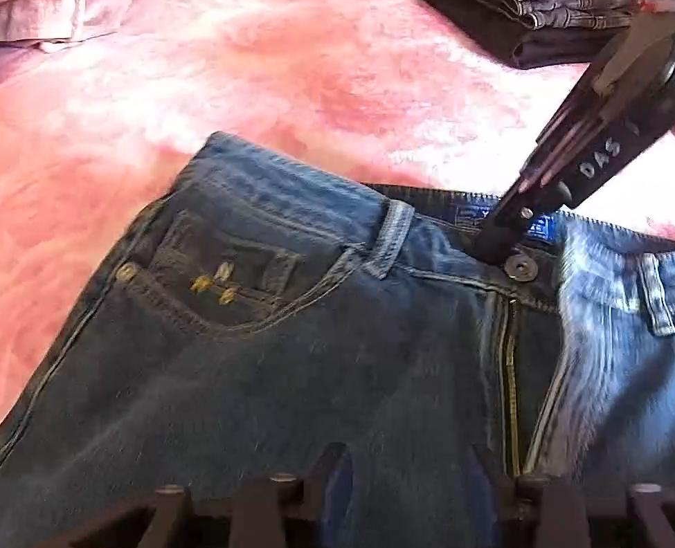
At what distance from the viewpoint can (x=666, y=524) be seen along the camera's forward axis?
66 millimetres

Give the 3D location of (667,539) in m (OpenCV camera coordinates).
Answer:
(0.052, 0.041, 0.061)

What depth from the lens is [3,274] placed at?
0.28m

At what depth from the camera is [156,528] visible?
78mm

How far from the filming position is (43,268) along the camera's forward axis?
10.96 inches

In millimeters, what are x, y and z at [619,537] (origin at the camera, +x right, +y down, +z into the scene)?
(53, 49, 77)

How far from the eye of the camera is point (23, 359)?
240 mm

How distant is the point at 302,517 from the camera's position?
0.295 feet

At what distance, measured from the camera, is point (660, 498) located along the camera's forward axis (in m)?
0.08

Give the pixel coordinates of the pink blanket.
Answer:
[298, 76]

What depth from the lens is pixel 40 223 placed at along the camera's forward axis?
0.30 metres
